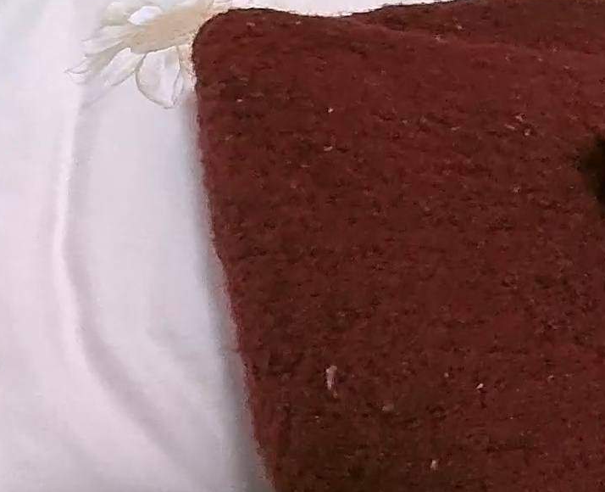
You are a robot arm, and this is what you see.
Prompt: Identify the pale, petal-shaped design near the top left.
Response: a flower print

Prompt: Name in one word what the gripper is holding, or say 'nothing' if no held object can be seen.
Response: nothing

Prompt: Between the spot at pixel (24, 42) and the dark red knitted sweater at (465, 310), which is at greater depth?
Response: The spot at pixel (24, 42)

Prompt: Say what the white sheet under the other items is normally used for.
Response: covering a bed

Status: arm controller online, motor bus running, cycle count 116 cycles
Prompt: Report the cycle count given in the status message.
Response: 116 cycles

